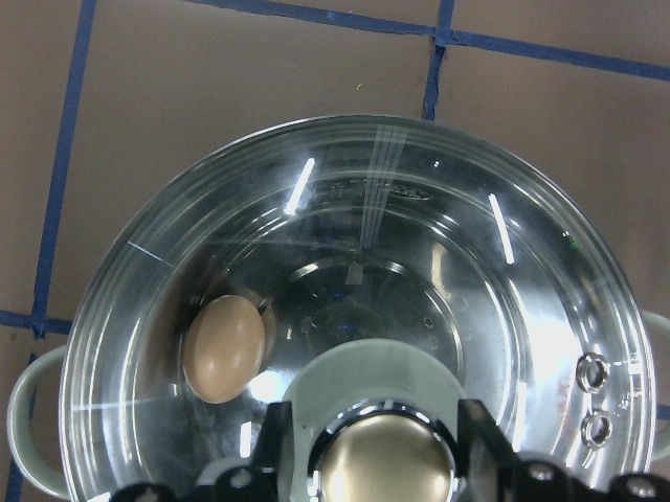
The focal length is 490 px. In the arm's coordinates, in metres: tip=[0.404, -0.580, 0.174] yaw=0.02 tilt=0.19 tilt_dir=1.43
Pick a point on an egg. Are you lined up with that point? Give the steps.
Egg: at (224, 345)
Going straight down, the gripper lands at: (372, 426)
Error right in the image ≈ -0.070 m
Error up in the image ≈ 0.016 m
Image right, in the arm's axes = (cos(yaw), sin(yaw)) = (cos(0.02), sin(0.02)) = (1.000, 0.020)
Image up, in the arm's axes = (-sin(yaw), cos(yaw)) = (-0.020, 1.000)
Move = error right * image right + error up * image up = -0.070 * (1.000, 0.020) + 0.016 * (-0.020, 1.000) = (-0.070, 0.015) m
Target = tip + move = (0.404, -0.580) + (-0.070, 0.015) = (0.334, -0.565) m
Length of the move = sqrt((-0.070)^2 + 0.015^2) = 0.072 m
Lined up (within 0.02 m)? 0.072 >= 0.02, so no
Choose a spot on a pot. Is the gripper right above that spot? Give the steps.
Pot: at (394, 229)
Going straight down, the gripper lands at: (372, 426)
Error right in the image ≈ 0.024 m
Error up in the image ≈ 0.078 m
Image right, in the arm's axes = (cos(yaw), sin(yaw)) = (cos(0.02), sin(0.02)) = (1.000, 0.020)
Image up, in the arm's axes = (-sin(yaw), cos(yaw)) = (-0.020, 1.000)
Move = error right * image right + error up * image up = 0.024 * (1.000, 0.020) + 0.078 * (-0.020, 1.000) = (0.022, 0.078) m
Target = tip + move = (0.404, -0.580) + (0.022, 0.078) = (0.426, -0.502) m
Length of the move = sqrt(0.022^2 + 0.078^2) = 0.081 m
Lined up (within 0.02 m)? 0.081 >= 0.02, so no
